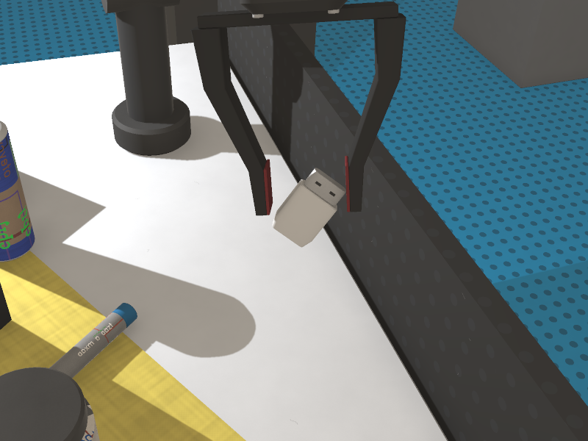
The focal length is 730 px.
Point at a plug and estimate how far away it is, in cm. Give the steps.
Location: (308, 208)
Endpoints: (286, 237), (331, 179)
Size in the image = √((331 − 286)² + (237 − 179)²) = 73 px
Real size ≈ 3.9 cm
Distance = focal length × real size ÷ size in the image = 730 × 3.9 ÷ 73 = 39.0 cm
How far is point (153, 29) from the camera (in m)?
0.761
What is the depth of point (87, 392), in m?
0.580
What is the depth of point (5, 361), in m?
0.600
